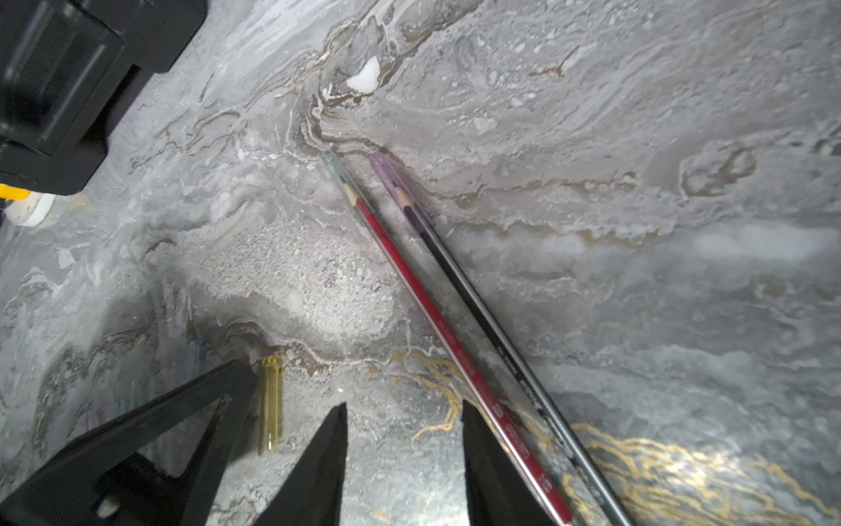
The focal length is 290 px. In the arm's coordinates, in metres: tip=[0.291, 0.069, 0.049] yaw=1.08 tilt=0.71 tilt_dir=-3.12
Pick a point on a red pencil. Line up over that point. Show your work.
Red pencil: pixel (437, 318)
Going straight down, the gripper lands at: (445, 390)
Error right in the picture ≈ -0.002 m
Error up in the picture ≈ 0.031 m
Picture right, in the arm's axes = (cos(yaw), sin(yaw)) = (cos(1.08), sin(1.08)) = (0.471, 0.882)
Picture up, in the arm's axes = (-sin(yaw), cos(yaw)) = (-0.882, 0.471)
Move = error right × picture right + error up × picture up = -0.002 × (0.471, 0.882) + 0.031 × (-0.882, 0.471) = (-0.028, 0.013) m
Target = tip + move = (0.291, 0.069) + (-0.028, 0.013) = (0.263, 0.082) m
Distance to move = √((-0.028)² + 0.013²) = 0.031 m
Lined up already (within 0.02 m)? 0.031 ≥ 0.02, so no
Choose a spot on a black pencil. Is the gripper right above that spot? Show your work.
Black pencil: pixel (477, 291)
Going straight down, the gripper lands at: (445, 390)
Error right in the picture ≈ 0.016 m
Error up in the picture ≈ 0.042 m
Picture right, in the arm's axes = (cos(yaw), sin(yaw)) = (cos(1.08), sin(1.08)) = (0.471, 0.882)
Picture up, in the arm's axes = (-sin(yaw), cos(yaw)) = (-0.882, 0.471)
Move = error right × picture right + error up × picture up = 0.016 × (0.471, 0.882) + 0.042 × (-0.882, 0.471) = (-0.030, 0.034) m
Target = tip + move = (0.291, 0.069) + (-0.030, 0.034) = (0.261, 0.103) m
Distance to move = √((-0.030)² + 0.034²) = 0.045 m
Lined up (within 0.02 m)? 0.045 ≥ 0.02, so no
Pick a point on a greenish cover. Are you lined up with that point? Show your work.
Greenish cover: pixel (337, 170)
Going straight down, the gripper lands at: (445, 390)
Error right in the picture ≈ -0.058 m
Error up in the picture ≈ 0.105 m
Picture right, in the arm's axes = (cos(yaw), sin(yaw)) = (cos(1.08), sin(1.08)) = (0.471, 0.882)
Picture up, in the arm's axes = (-sin(yaw), cos(yaw)) = (-0.882, 0.471)
Move = error right × picture right + error up × picture up = -0.058 × (0.471, 0.882) + 0.105 × (-0.882, 0.471) = (-0.120, -0.002) m
Target = tip + move = (0.291, 0.069) + (-0.120, -0.002) = (0.171, 0.067) m
Distance to move = √((-0.120)² + (-0.002)²) = 0.120 m
Lined up (within 0.02 m)? 0.120 ≥ 0.02, so no
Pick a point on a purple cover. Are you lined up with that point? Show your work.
Purple cover: pixel (387, 170)
Going straight down, the gripper lands at: (445, 390)
Error right in the picture ≈ -0.026 m
Error up in the picture ≈ 0.098 m
Picture right, in the arm's axes = (cos(yaw), sin(yaw)) = (cos(1.08), sin(1.08)) = (0.471, 0.882)
Picture up, in the arm's axes = (-sin(yaw), cos(yaw)) = (-0.882, 0.471)
Move = error right × picture right + error up × picture up = -0.026 × (0.471, 0.882) + 0.098 × (-0.882, 0.471) = (-0.099, 0.023) m
Target = tip + move = (0.291, 0.069) + (-0.099, 0.023) = (0.192, 0.092) m
Distance to move = √((-0.099)² + 0.023²) = 0.102 m
Lined up (within 0.02 m)? 0.102 ≥ 0.02, so no
